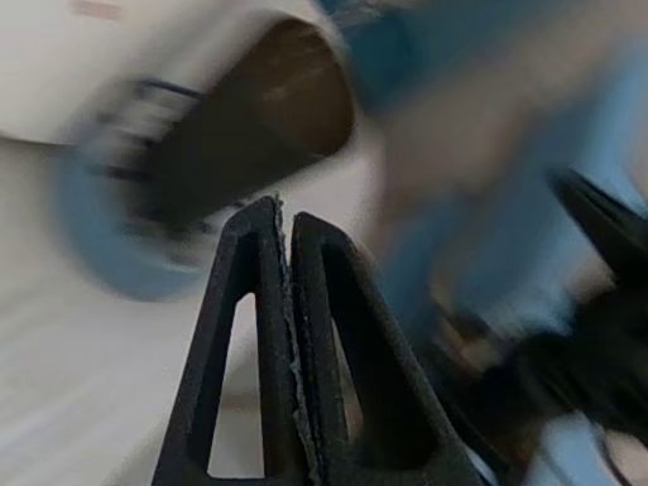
the point at (36,441) depth value: 40 cm
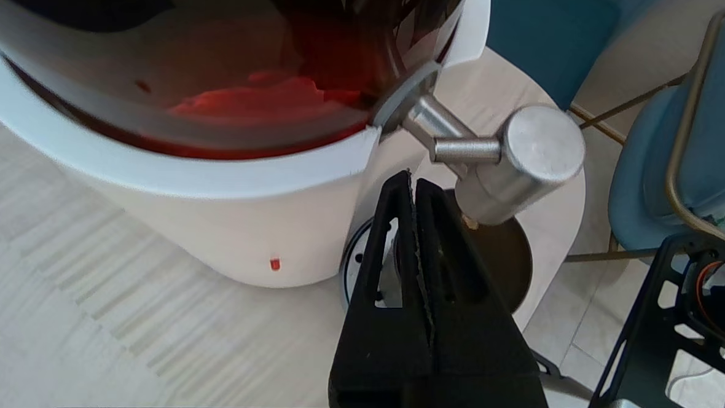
the point at (417,8) depth value: 11 cm
